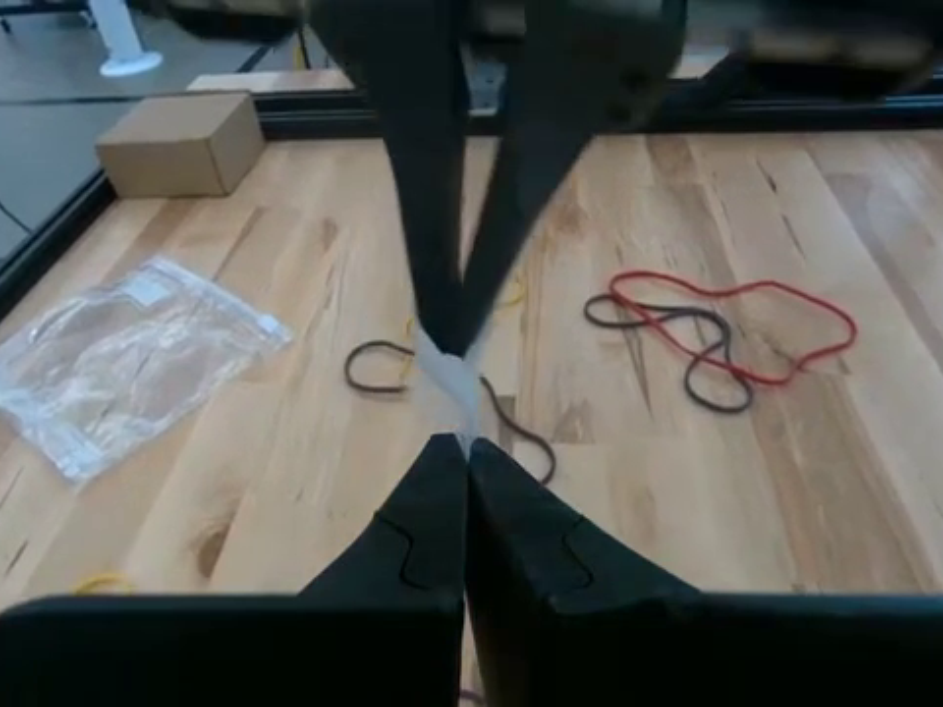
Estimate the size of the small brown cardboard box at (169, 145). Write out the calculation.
Physical size: about 14.1 cm
Opposite edges: (97, 148), (262, 142)
Apparent size = sqrt((262 - 97)^2 + (148 - 142)^2) = 165 px
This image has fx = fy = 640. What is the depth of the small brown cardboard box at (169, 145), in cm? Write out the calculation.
Depth = focal length * physical size / apparent size = 640 * 14.1 / 165 = 54.7 cm
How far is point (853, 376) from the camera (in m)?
0.337
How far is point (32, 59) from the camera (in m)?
3.520
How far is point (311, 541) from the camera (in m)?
0.297
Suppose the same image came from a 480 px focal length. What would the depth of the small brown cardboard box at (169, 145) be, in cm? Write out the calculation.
Depth = focal length * physical size / apparent size = 480 * 14.1 / 165 = 41.0 cm
